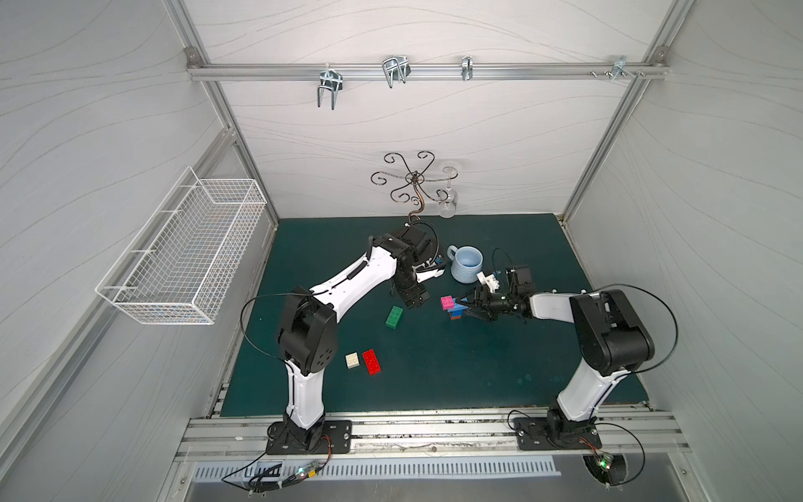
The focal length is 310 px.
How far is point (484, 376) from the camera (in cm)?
84.9
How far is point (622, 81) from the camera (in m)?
0.89
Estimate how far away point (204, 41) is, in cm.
78.9
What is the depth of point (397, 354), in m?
0.89
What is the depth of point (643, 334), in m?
0.51
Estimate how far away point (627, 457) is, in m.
0.73
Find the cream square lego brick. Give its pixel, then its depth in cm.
(352, 360), 85.8 cm
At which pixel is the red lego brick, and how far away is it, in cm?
(373, 365), 84.9 cm
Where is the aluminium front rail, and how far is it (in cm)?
(226, 436), 76.6 cm
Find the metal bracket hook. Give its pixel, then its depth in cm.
(620, 67), 78.5 cm
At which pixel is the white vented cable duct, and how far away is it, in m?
(261, 469), 0.735 m
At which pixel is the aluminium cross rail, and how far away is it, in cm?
(195, 71), 78.3 cm
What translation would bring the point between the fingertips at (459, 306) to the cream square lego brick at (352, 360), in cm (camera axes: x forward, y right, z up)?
-7.2, -31.2, -14.0
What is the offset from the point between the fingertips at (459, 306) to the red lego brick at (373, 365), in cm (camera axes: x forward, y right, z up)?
-8.2, -25.3, -15.0
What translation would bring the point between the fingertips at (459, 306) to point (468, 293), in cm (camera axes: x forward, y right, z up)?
-4.5, 1.8, 4.6
